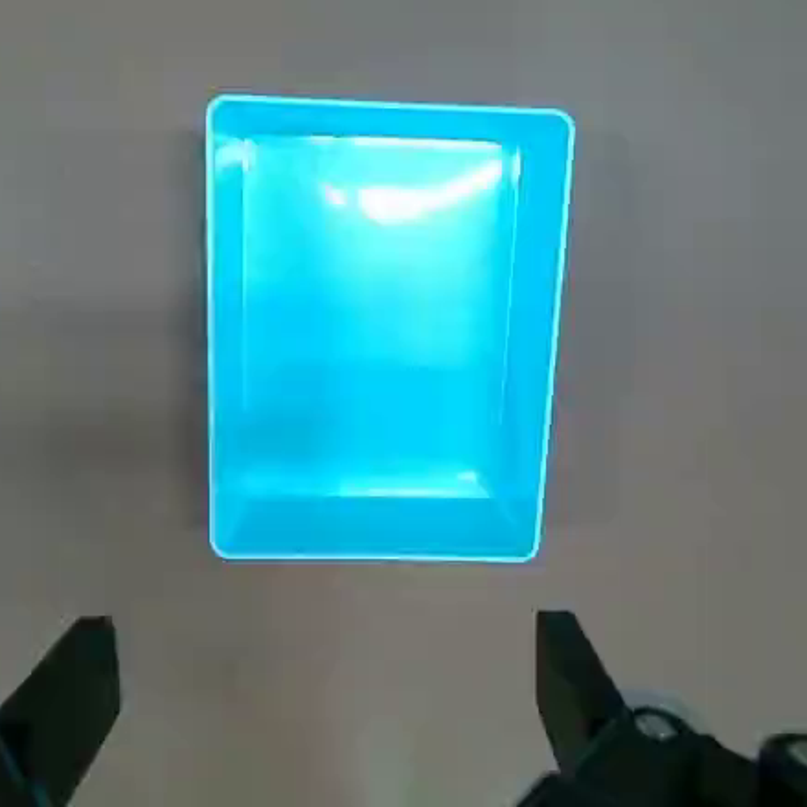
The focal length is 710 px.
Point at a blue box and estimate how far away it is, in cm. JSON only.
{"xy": [379, 329], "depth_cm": 58.2}
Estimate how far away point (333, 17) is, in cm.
53.2
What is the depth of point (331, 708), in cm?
65.1
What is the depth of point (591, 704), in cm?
10.5
